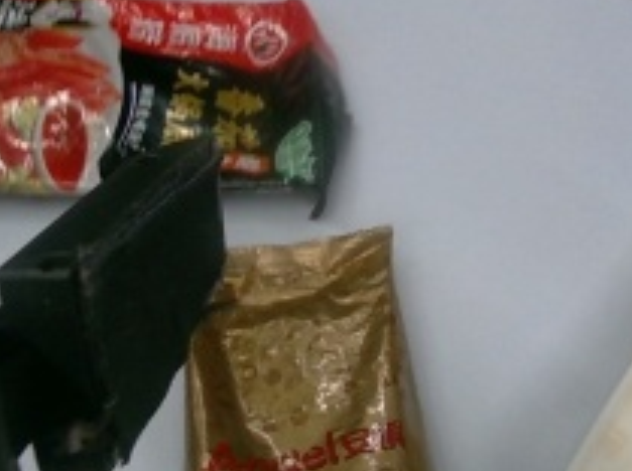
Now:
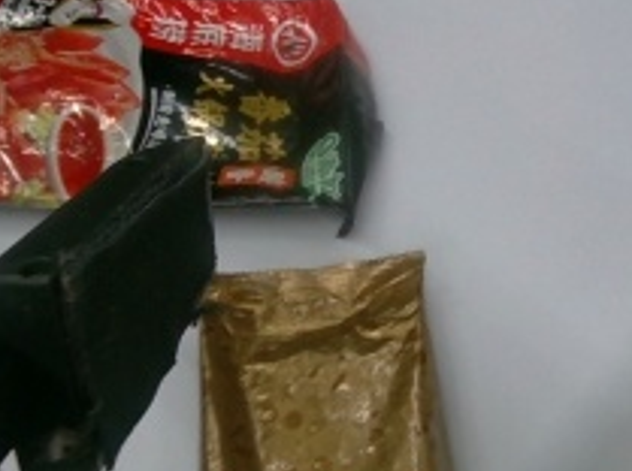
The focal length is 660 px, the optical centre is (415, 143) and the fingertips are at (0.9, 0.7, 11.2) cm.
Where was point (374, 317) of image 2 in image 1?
[346, 286]
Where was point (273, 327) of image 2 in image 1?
[251, 297]
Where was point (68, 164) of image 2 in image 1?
[52, 153]
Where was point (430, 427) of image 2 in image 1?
[400, 379]
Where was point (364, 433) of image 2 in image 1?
[338, 386]
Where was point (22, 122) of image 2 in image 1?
[7, 114]
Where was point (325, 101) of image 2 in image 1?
[296, 94]
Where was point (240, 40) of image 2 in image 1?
[215, 40]
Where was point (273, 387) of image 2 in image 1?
[253, 349]
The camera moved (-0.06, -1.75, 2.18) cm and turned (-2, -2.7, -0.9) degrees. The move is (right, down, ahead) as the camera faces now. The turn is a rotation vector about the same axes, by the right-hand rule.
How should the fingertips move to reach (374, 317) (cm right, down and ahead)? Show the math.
In image 1: (346, 286)
Lens distortion: small
Corrected for the turn = (346, 286) rotated by (2, 2.7, 0.9) degrees = (376, 261)
Shift in y = 261 − 317 = -56 px
Pixels from centre = 261 − 143 = 118 px
Depth = (focal length × move down − pixels from centre × move ahead) ÷ shift = (660 × (-1.75) − 118 × 2.18) ÷ (-56) = (-1155 − 257.24) ÷ (-56) = -1412.24 ÷ (-56) = 25.2 cm
Right of the camera = (x − centre x) × depth ÷ focal length = (374 − 415) × 25.2 ÷ 660 = -1.6 cm
Down from the camera = (y − centre y) × depth ÷ focal length = (317 − 143) × 25.2 ÷ 660 = 6.6 cm
From the fingertips = (right, down, depth) − fingertips = (-1.6, 6.6, 25.2) − (0.9, 0.7, 11.2) = (-2.5, 5.9, 14.0) cm
Between the fingers? no
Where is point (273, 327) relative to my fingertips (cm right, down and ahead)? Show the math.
In image 1: (251, 297)
Lens distortion: small
Corrected for the turn = (251, 297) rotated by (2, 2.7, 0.9) degrees = (283, 269)
Shift in y = 269 − 327 = -58 px
Pixels from centre = 269 − 143 = 126 px
Depth = (focal length × move down − pixels from centre × move ahead) ÷ shift = (660 × (-1.75) − 126 × 2.18) ÷ (-58) = (-1155 − 274.68) ÷ (-58) = -1429.68 ÷ (-58) = 24.6 cm
Right of the camera = (x − centre x) × depth ÷ focal length = (273 − 415) × 24.6 ÷ 660 = -5.3 cm
Down from the camera = (y − centre y) × depth ÷ focal length = (327 − 143) × 24.6 ÷ 660 = 6.9 cm
From the fingertips = (right, down, depth) − fingertips = (-5.3, 6.9, 24.6) − (0.9, 0.7, 11.2) = (-6.2, 6.2, 13.4) cm
Between the fingers? no
